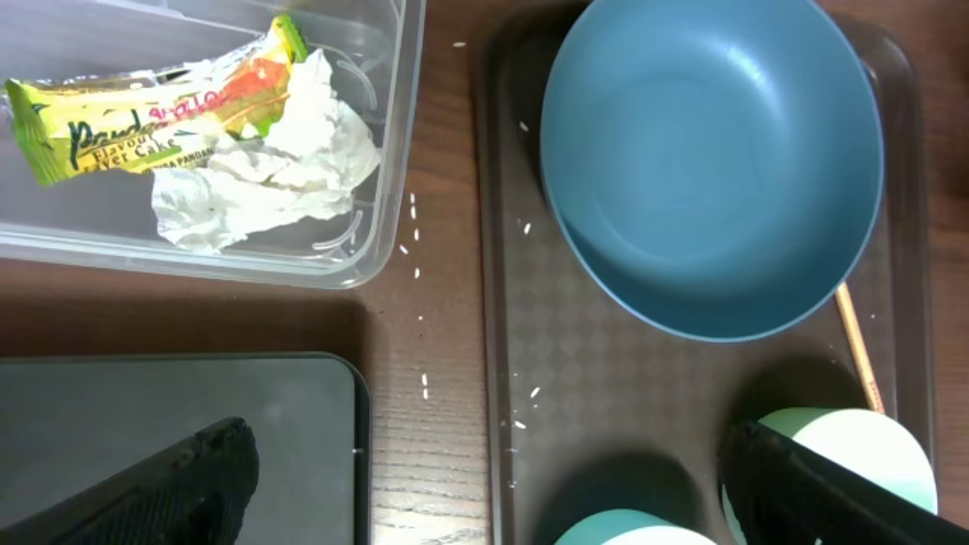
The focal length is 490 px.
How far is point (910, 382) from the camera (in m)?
0.334
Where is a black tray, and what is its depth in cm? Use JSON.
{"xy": [644, 391], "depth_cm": 29.6}
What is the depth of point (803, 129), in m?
0.298
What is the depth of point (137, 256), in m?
0.242
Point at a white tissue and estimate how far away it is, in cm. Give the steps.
Location: (270, 182)
Endpoints: (178, 246), (355, 113)
Size in pixels = √((355 − 178)² + (246 − 113)²) = 221 px
Physical size ≈ 9.9 cm
Distance = focal length × physical size / size in pixels = 490 × 9.9 / 221 = 22.0 cm
